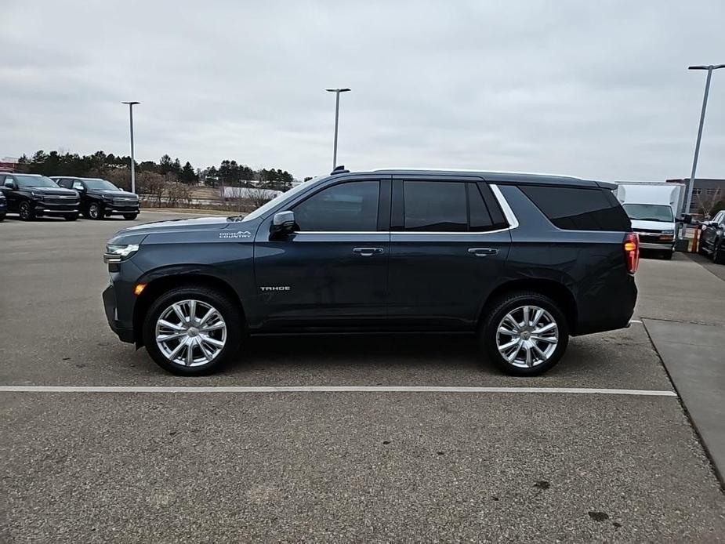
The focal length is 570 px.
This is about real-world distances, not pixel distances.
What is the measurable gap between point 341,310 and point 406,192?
1189mm

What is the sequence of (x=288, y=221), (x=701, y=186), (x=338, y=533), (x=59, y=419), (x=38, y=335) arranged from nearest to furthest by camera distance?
(x=338, y=533), (x=59, y=419), (x=288, y=221), (x=38, y=335), (x=701, y=186)

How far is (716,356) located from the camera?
5891mm

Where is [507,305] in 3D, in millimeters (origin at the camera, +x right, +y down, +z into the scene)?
(1275, 293, 5004)

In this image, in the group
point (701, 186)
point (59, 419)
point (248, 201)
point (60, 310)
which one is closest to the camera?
point (59, 419)

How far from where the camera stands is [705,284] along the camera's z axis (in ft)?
38.0

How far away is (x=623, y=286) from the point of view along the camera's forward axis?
513cm

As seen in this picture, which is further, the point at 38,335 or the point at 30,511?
the point at 38,335

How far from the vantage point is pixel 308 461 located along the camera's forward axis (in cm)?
342

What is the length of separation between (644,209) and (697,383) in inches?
620

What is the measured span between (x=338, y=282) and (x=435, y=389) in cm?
120

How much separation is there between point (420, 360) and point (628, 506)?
104 inches

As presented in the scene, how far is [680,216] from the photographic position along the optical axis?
73.5ft

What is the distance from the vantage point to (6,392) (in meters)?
4.42

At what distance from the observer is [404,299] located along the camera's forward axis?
4.98 metres

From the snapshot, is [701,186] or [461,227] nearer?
[461,227]

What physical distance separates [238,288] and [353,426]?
5.31 ft

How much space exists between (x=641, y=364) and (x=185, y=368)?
4.33 metres

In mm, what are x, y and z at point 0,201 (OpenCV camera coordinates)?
(-13221, -2590, 20781)

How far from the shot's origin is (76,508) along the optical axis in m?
2.88

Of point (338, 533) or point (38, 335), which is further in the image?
point (38, 335)

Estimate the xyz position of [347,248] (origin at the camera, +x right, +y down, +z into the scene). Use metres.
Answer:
(-0.13, -0.20, 4.85)

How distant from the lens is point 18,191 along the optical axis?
74.7 feet
